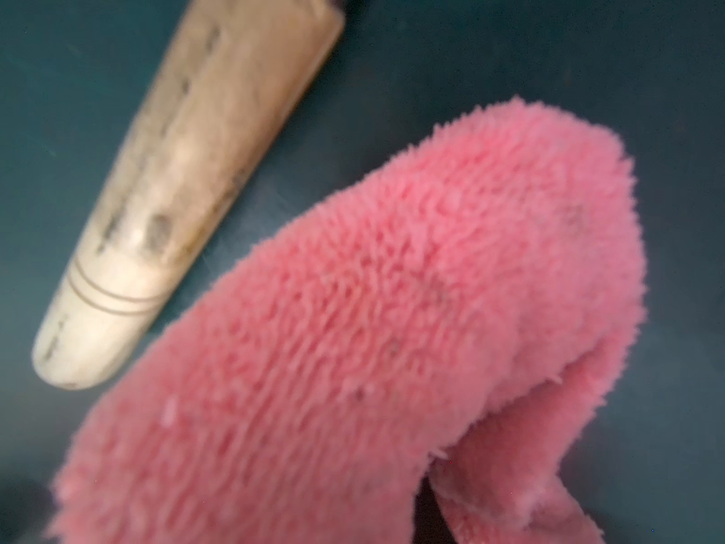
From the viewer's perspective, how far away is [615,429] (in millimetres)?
95

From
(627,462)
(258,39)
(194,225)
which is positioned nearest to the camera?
(258,39)

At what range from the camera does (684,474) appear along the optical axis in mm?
98

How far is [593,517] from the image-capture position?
114 mm

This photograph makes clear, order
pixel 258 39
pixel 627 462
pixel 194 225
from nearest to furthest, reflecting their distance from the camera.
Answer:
pixel 258 39 → pixel 194 225 → pixel 627 462

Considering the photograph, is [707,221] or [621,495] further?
[621,495]

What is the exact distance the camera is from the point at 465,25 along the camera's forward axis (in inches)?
2.34

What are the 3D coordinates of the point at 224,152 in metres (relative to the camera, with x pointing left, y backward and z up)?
(0.030, -0.067, 0.025)

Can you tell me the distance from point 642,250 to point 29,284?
19.9 centimetres

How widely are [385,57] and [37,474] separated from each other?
293mm

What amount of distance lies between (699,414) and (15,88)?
0.211m

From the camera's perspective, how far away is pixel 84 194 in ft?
0.314

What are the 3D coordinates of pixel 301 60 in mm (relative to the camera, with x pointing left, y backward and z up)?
(12, -60, 39)

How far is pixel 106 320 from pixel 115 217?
0.031 m

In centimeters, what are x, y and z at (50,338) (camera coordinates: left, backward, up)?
(8.9, -9.0, -1.8)

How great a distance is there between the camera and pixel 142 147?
6.5 centimetres

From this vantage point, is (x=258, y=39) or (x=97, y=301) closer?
(x=258, y=39)

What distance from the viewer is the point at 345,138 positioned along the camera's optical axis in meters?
0.073

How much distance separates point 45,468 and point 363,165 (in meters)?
0.263

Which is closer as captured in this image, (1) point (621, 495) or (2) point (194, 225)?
(2) point (194, 225)

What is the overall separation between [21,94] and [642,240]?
165 mm

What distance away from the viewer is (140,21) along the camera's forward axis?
0.071 meters

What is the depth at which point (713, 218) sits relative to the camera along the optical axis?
2.58 inches
